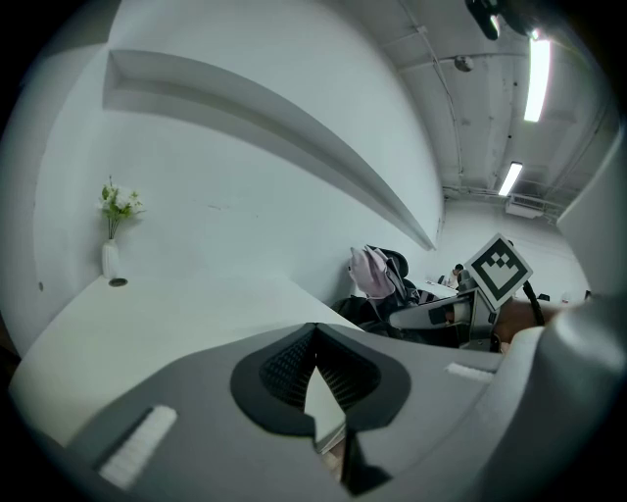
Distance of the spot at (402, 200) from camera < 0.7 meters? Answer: no
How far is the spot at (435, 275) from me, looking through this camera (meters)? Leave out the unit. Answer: 3.251
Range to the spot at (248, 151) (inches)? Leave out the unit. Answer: 19.7
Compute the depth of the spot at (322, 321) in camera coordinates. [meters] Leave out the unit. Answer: 0.442
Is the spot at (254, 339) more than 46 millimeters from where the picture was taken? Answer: yes
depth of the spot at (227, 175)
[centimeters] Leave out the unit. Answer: 47.9
